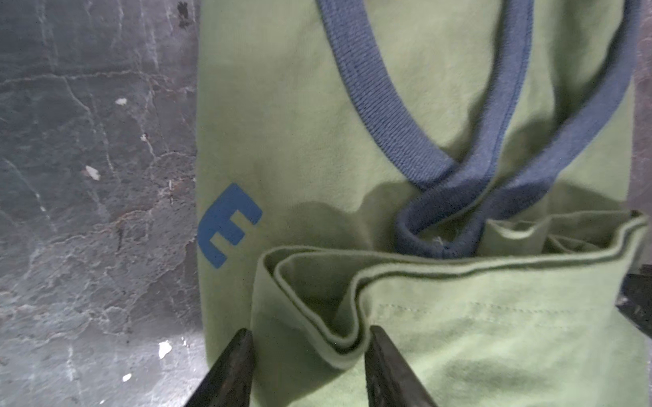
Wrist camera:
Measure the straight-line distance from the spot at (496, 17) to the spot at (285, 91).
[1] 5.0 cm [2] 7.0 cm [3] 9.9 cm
[3]
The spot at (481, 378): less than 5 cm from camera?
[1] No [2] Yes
[1]
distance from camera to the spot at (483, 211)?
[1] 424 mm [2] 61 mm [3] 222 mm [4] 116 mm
[4]
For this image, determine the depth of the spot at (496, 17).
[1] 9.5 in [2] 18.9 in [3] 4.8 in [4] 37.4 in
[3]
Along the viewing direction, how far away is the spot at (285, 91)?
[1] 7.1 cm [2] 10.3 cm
[2]
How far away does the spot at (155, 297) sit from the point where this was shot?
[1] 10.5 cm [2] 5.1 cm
[1]
